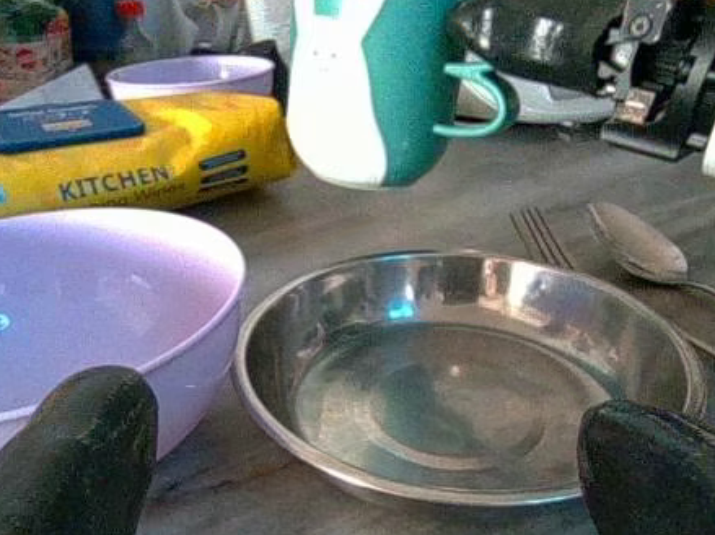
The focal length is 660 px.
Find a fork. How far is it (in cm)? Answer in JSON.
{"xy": [535, 233], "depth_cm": 37.9}
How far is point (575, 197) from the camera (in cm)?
43.2
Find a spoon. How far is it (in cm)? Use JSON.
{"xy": [639, 246], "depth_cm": 33.4}
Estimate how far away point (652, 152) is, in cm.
21.1
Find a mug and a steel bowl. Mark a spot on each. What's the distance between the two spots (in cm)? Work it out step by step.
Mug: pixel (378, 70), depth ≈ 24.7 cm
Steel bowl: pixel (425, 376), depth ≈ 25.3 cm
Offset across the image ≈ 11.6 cm
Depth offset = 25.3 − 24.7 = 0.6 cm
Straight-line distance = √(offset across the image² + depth offset²) = √(11.6² + 0.6²) = 11.6 cm
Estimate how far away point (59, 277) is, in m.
0.247
